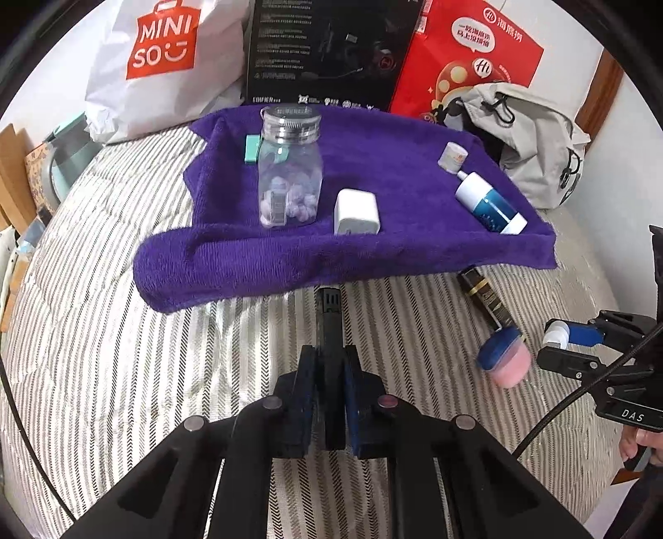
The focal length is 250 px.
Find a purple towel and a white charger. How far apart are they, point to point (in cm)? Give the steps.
Purple towel: pixel (373, 257), depth ≈ 14.2 cm
White charger: pixel (356, 212), depth ≈ 15.4 cm
Gap across the image ≈ 3.1 cm
Depth gap = 15.4 − 14.2 = 1.2 cm
Distance = √(gap across the image² + depth gap²) = √(3.1² + 1.2²) = 3.3 cm
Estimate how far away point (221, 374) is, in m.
0.121
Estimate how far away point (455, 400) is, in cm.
13.0
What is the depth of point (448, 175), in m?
0.258
